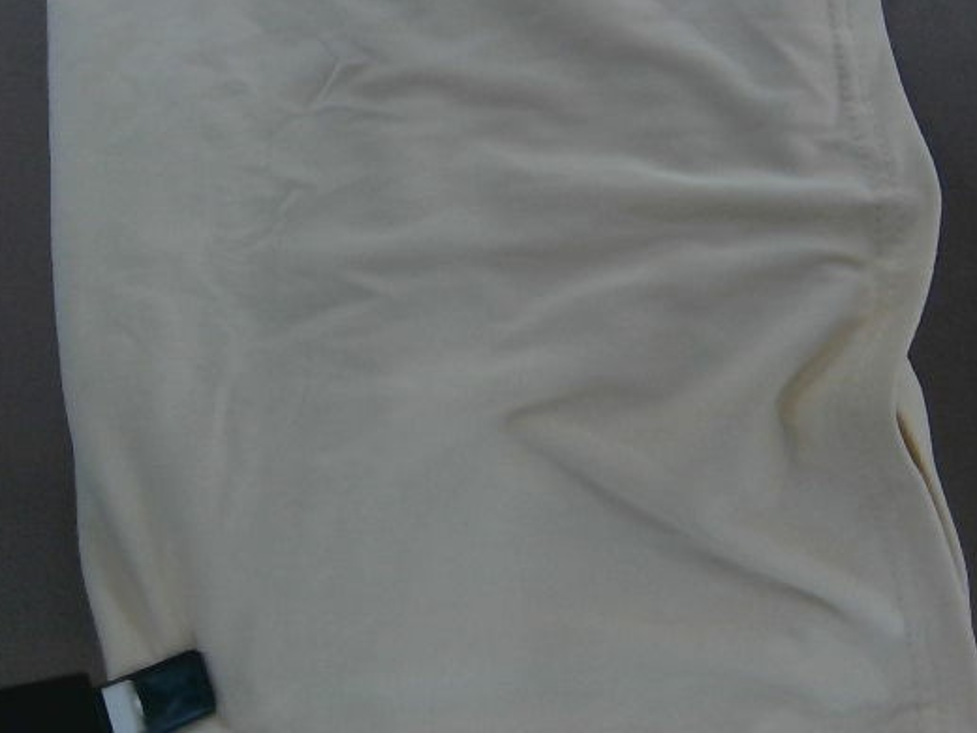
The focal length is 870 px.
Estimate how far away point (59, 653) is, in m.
0.326
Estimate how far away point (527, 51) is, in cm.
29.3
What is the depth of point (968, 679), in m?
0.256
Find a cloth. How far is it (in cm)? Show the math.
Pixel: (496, 183)
Opposite edges: (57, 281), (927, 281)
Span in the image = 927 - 57 = 870 px
Actual span ≈ 28.9 cm
Depth = focal length * actual span / span in the image = 870 * 28.9 / 870 = 28.9 cm
